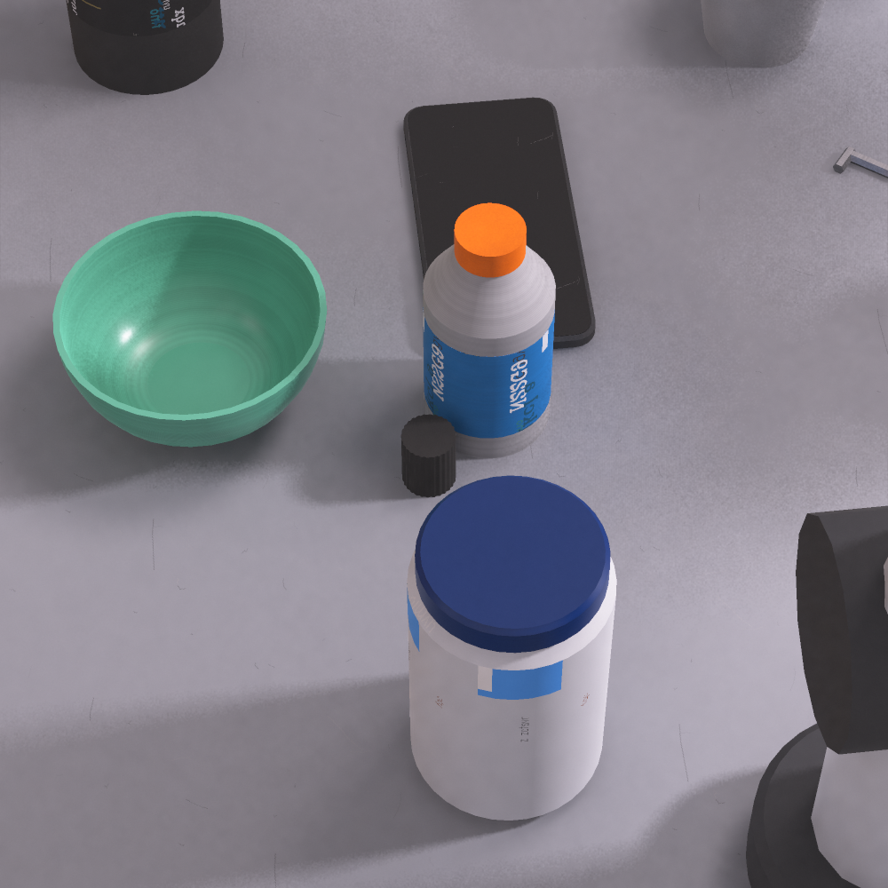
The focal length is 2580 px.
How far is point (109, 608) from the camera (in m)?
1.100
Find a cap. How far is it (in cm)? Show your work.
Position in the image: (429, 455)
Opposite edges: (428, 415), (428, 496)
Size in pixels = 496 - 415 = 81 px
Actual size ~ 3.7 cm
Depth = focal length * actual size / size in pixels = 2580 * 3.7 / 81 = 117.9 cm
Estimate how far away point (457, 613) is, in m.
0.933
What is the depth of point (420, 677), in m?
0.984
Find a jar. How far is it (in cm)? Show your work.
Position in the image: (509, 646)
Opposite edges: (408, 647), (610, 647)
Size in pixels = 610 - 408 = 202 px
Actual size ~ 7.6 cm
Depth = focal length * actual size / size in pixels = 2580 * 7.6 / 202 = 97.1 cm
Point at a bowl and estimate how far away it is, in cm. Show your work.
Position in the image: (191, 326)
Opposite edges: (53, 328), (324, 328)
Size in pixels = 324 - 53 = 271 px
Actual size ~ 11.8 cm
Depth = focal length * actual size / size in pixels = 2580 * 11.8 / 271 = 112.3 cm
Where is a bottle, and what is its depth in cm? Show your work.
Position in the image: (489, 335)
Opposite edges: (424, 331), (553, 331)
Size in pixels = 553 - 424 = 129 px
Actual size ~ 5.5 cm
Depth = focal length * actual size / size in pixels = 2580 * 5.5 / 129 = 110.0 cm
